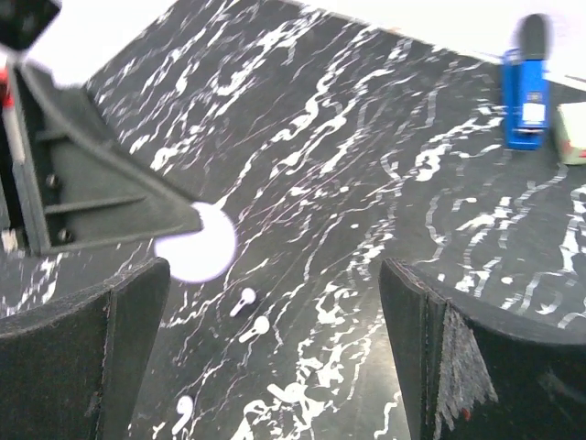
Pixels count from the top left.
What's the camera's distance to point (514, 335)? 0.065m
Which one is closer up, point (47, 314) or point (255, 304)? Point (47, 314)
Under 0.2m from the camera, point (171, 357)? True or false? False
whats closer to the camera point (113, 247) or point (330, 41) Point (113, 247)
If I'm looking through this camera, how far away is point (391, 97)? 0.464m
